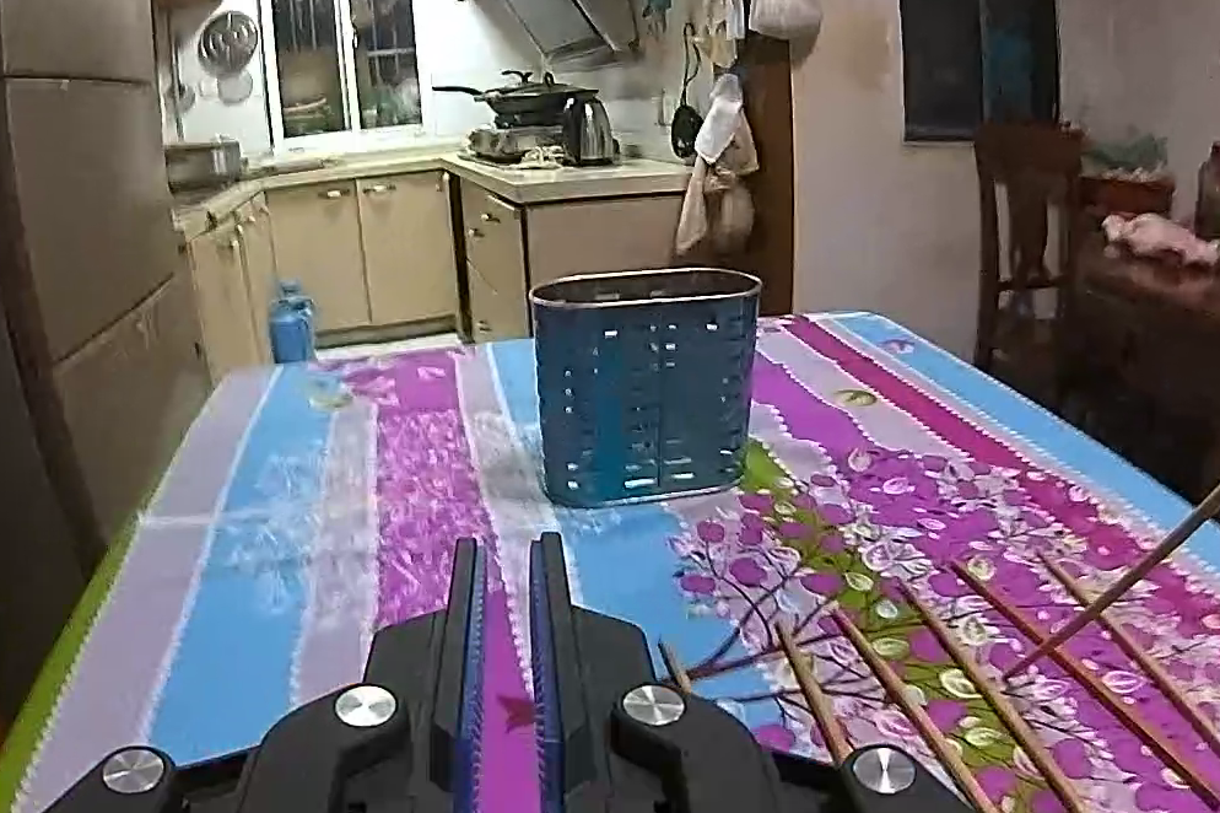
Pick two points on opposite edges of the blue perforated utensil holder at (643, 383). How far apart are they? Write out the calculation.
Physical span ≈ 14.8 cm
Opposite edges: (536, 395), (752, 380)
Apparent span = √((752 - 536)² + (395 - 380)²) = 217 px
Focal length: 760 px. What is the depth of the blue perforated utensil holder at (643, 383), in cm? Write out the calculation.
Distance from the camera = focal length × physical span / apparent span = 760 × 14.8 / 217 = 51.8 cm
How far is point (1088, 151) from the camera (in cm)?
170.5
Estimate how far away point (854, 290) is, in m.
1.77
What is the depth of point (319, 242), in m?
3.21
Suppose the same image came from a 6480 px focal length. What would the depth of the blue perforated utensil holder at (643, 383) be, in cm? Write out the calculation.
Distance from the camera = focal length × physical span / apparent span = 6480 × 14.8 / 217 = 442.0 cm
